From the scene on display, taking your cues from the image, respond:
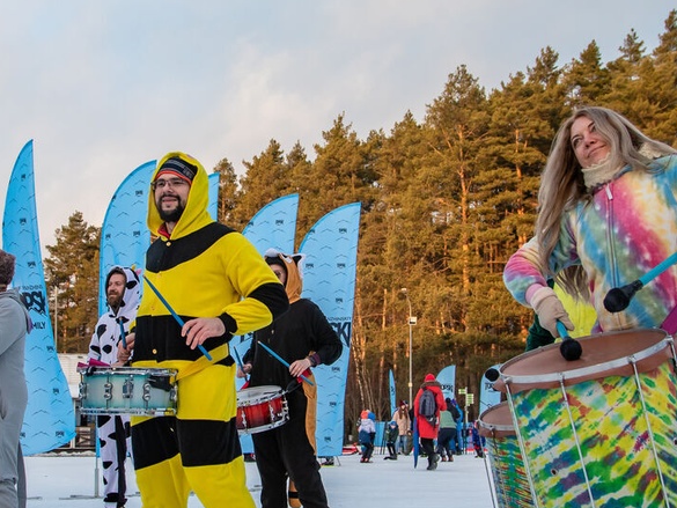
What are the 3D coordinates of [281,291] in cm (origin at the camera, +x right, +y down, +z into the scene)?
(-24, 16, 379)

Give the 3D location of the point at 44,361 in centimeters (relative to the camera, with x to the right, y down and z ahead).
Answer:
(-344, 126, 1011)

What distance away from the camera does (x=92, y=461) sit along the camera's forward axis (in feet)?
70.5

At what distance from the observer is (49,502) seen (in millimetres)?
8864

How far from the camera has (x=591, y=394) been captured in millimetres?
2904

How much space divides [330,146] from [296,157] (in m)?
3.89

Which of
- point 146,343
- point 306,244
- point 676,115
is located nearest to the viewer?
point 146,343

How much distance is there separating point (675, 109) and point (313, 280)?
3714cm

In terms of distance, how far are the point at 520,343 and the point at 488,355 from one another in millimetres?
1707

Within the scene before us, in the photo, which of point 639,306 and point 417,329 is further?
point 417,329

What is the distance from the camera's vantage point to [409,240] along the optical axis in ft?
162

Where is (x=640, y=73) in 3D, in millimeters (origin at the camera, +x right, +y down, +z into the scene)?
(15481, -9322, 49090)

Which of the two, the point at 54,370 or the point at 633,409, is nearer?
the point at 633,409

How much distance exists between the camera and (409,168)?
5238 centimetres

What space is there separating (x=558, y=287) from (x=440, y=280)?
44826 mm

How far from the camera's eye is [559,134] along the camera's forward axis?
12.0 feet

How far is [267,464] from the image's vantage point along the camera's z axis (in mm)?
5787

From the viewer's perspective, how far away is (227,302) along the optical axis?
148 inches

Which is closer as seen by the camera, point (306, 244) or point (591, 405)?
point (591, 405)

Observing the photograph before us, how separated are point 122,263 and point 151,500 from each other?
749 cm

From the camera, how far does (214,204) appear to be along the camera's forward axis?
11602 mm

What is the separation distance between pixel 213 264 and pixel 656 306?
5.54ft

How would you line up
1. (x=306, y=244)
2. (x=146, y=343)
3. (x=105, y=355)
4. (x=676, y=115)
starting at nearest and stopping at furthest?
1. (x=146, y=343)
2. (x=105, y=355)
3. (x=306, y=244)
4. (x=676, y=115)
